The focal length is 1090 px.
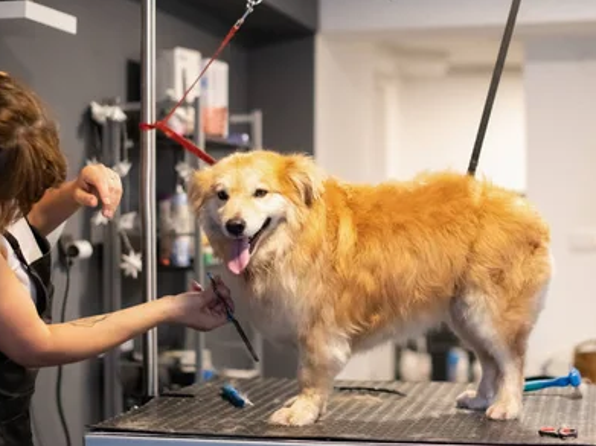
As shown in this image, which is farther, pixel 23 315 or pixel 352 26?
pixel 352 26

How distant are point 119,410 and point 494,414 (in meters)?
2.00

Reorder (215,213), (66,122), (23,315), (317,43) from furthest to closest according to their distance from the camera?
(317,43)
(66,122)
(215,213)
(23,315)

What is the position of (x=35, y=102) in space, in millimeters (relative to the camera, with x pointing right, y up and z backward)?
(-430, 198, -1804)

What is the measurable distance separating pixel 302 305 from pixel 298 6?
3020mm

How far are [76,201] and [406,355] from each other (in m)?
5.03

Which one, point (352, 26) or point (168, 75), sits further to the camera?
point (352, 26)

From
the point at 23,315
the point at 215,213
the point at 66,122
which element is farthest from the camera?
the point at 66,122

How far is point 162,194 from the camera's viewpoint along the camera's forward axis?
4170 mm

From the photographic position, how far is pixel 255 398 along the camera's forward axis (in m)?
2.41

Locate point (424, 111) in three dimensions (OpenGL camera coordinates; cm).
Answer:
(98, 86, -838)

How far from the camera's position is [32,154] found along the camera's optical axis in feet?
5.76

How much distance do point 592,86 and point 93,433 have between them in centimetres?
410

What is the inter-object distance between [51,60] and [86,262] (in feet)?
2.31

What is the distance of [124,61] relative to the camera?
4079 millimetres

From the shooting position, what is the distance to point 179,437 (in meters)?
1.95

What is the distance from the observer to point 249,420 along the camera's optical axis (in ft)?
6.91

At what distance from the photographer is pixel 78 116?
3736 mm

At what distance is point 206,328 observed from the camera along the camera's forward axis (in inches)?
80.2

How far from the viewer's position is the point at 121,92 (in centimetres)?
404

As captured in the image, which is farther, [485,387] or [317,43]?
[317,43]

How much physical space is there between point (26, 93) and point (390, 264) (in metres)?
0.76

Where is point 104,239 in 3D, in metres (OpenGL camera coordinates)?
(-0.66, -0.06, -3.78)
